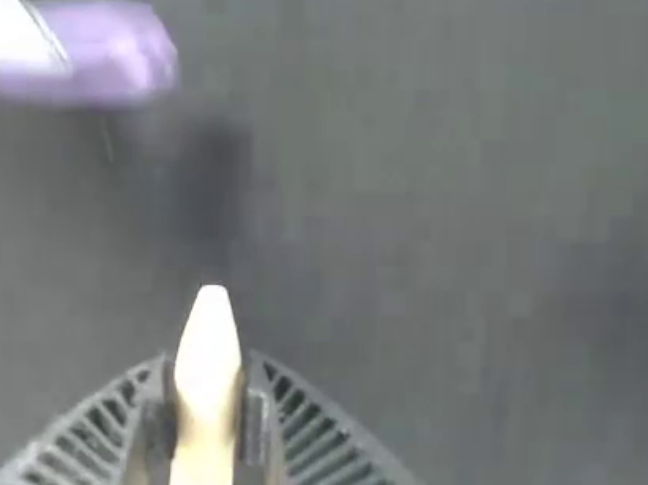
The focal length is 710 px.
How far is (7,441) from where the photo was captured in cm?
25.8

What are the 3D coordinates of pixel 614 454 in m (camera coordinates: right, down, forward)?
(0.091, 0.067, 0.227)

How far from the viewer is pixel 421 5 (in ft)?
0.898

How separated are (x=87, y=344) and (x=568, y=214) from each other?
0.592 feet

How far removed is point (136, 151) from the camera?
0.282 meters

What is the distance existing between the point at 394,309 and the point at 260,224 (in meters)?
0.059

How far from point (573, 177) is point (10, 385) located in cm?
22.0

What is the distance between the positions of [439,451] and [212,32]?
18.1cm

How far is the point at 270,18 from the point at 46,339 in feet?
0.503

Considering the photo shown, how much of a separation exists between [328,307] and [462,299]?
46mm

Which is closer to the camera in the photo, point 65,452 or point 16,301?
point 65,452

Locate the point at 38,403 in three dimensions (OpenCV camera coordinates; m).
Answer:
(-0.109, 0.061, 0.261)

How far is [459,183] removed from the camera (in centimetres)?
25.7

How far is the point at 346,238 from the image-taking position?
0.853 ft

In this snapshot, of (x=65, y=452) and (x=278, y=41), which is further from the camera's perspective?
(x=278, y=41)

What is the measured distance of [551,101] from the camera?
0.258m

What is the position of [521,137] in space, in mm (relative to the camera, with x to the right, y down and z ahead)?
(68, -36, 257)

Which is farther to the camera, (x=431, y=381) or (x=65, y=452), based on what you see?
(x=431, y=381)

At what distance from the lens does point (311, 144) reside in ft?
0.885

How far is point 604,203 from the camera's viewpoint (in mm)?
247

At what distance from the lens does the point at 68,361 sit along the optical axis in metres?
0.265
